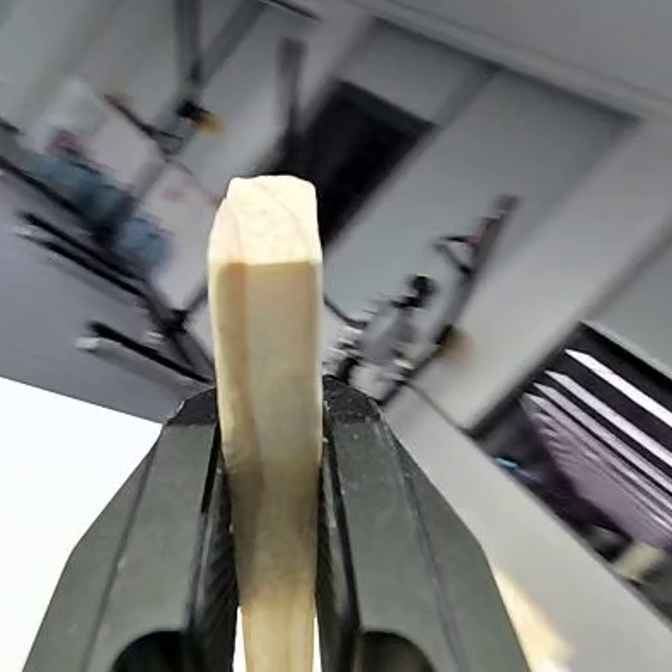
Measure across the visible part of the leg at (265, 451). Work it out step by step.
Physical size ≈ 1.4 cm
Endpoints: (222, 451), (321, 451)
Size in pixels = 321 − 222 = 99 px
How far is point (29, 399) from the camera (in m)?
0.50
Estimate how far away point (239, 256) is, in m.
0.06
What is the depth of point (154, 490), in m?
0.07
